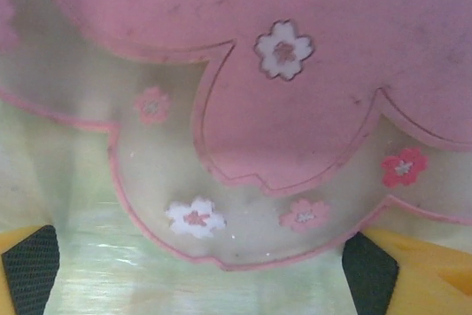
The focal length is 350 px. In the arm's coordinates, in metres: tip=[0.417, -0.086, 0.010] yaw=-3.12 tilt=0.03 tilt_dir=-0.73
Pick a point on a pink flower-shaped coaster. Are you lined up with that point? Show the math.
Pink flower-shaped coaster: at (283, 17)
Spot straight below the gripper: (198, 222)
Offset right in the image ≈ 0.015 m
Offset up in the image ≈ 0.057 m
Image right, in the arm's axes = (cos(yaw), sin(yaw)) = (cos(-3.12), sin(-3.12)) = (-1.000, -0.022)
Image up, in the arm's axes = (-sin(yaw), cos(yaw)) = (0.022, -1.000)
Move = offset right × image right + offset up × image up = 0.015 × (-1.000, -0.022) + 0.057 × (0.022, -1.000) = (-0.014, -0.057) m
Target = tip + move = (0.417, -0.086) + (-0.014, -0.057) = (0.403, -0.143) m
Distance to move = √((-0.014)² + (-0.057)²) = 0.059 m
Lined up (within 0.02 m)? 0.059 ≥ 0.02, so no
